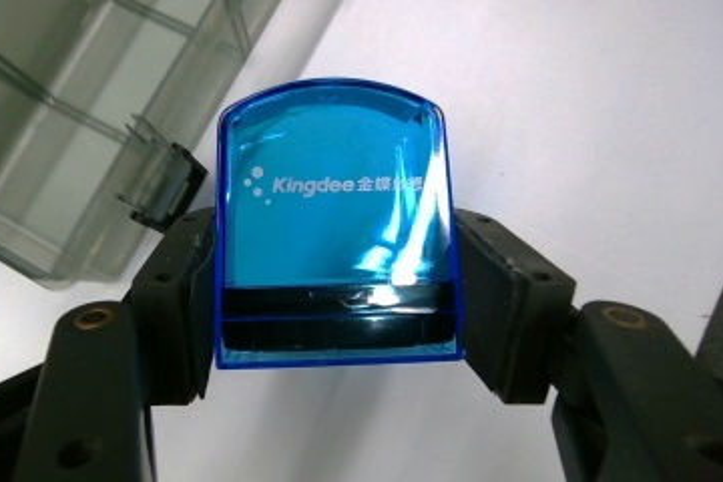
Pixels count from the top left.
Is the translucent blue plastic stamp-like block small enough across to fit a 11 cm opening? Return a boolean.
true
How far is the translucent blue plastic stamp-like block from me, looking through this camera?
It's roughly 8.1 cm from the lens.
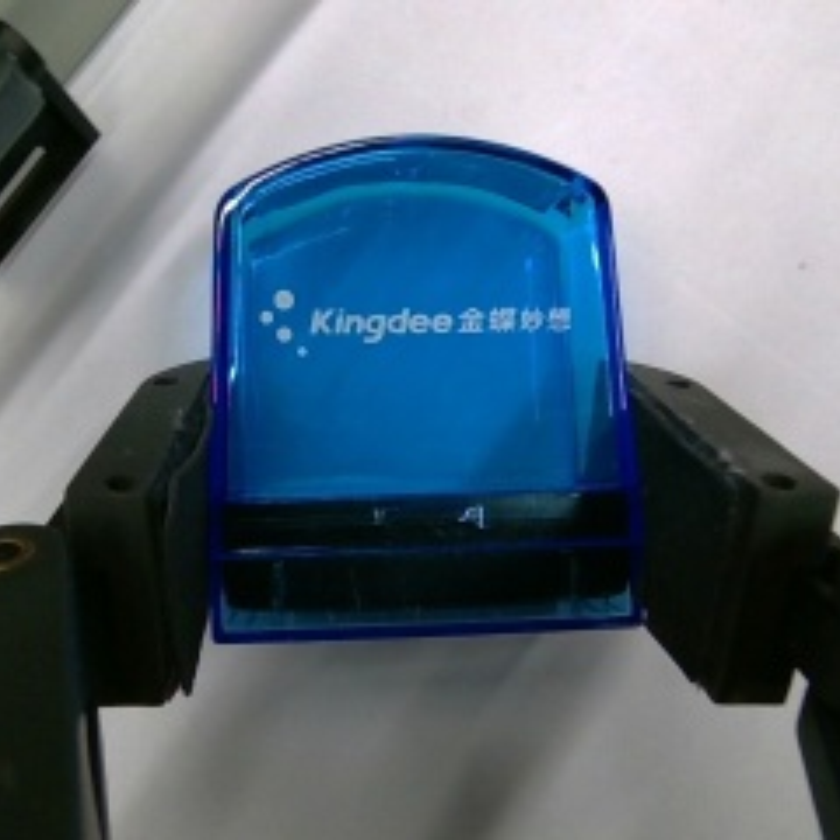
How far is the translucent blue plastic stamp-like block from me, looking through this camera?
It's roughly 8.1 cm from the lens.
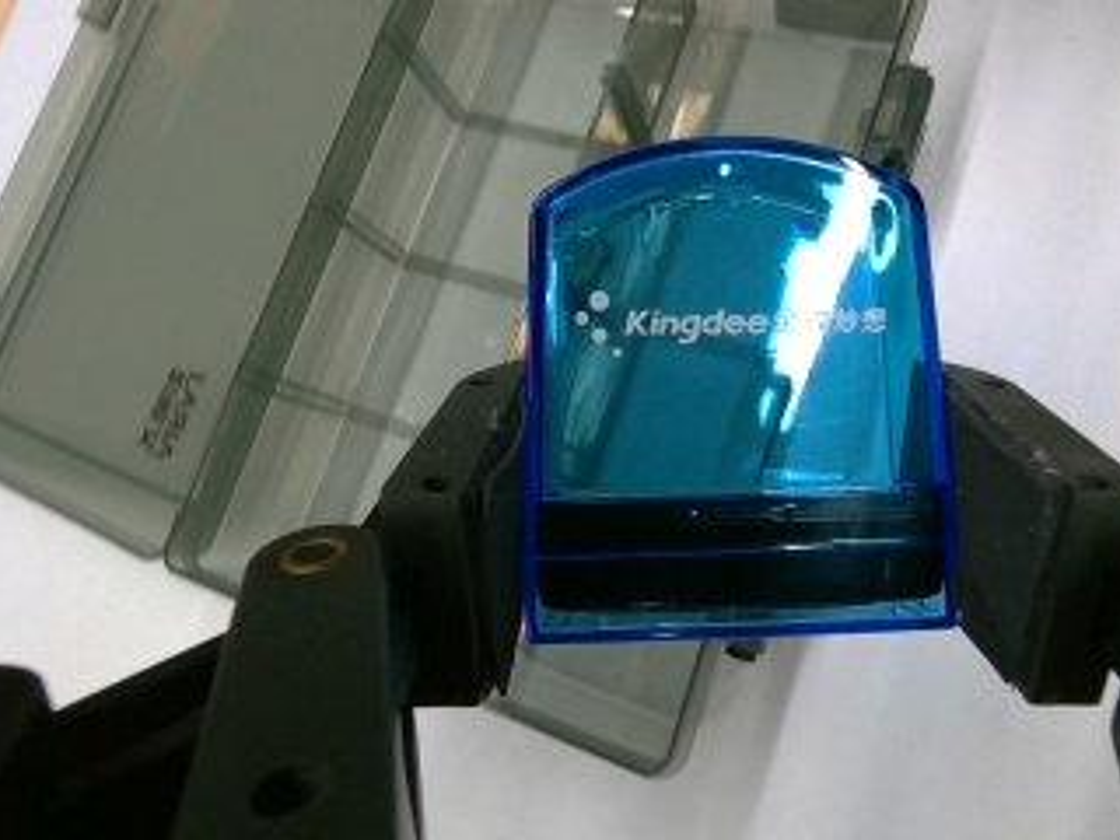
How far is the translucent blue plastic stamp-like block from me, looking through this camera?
It's roughly 8.1 cm from the lens.
